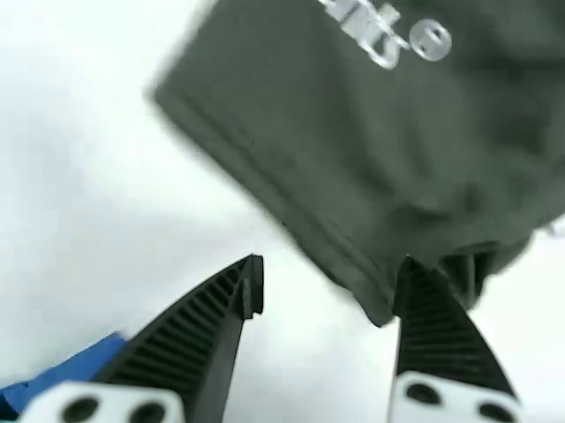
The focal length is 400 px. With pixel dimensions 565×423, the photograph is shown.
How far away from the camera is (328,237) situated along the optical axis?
0.185 metres

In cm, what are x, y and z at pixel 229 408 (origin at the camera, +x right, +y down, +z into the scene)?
(-3.1, 11.5, 23.3)

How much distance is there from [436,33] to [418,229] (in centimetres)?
8.0

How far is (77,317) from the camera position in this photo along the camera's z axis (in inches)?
9.08

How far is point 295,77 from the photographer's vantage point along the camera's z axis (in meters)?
0.169

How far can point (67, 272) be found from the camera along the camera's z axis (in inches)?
8.71

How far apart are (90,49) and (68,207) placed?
80 millimetres

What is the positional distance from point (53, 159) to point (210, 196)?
3.21 inches

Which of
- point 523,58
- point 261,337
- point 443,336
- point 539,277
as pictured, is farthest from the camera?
point 261,337

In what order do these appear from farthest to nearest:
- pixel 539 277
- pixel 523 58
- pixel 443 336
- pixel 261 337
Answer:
pixel 261 337 → pixel 539 277 → pixel 523 58 → pixel 443 336

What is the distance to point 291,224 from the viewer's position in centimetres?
18.8

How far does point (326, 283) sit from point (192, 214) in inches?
2.93

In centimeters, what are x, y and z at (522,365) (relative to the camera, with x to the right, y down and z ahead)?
(11.6, 7.5, 19.4)

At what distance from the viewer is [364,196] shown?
0.179 m

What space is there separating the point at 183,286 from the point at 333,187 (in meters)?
0.097

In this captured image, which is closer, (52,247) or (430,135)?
(430,135)

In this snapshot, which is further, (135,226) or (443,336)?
(135,226)

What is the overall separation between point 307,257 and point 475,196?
8.0 cm

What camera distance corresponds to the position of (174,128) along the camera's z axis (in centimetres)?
18.4

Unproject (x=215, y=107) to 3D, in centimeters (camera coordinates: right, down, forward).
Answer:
(-3.0, -4.6, 17.8)

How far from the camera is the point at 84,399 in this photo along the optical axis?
0.072 metres

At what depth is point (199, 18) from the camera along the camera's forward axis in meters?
0.167

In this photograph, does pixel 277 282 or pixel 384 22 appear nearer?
pixel 384 22
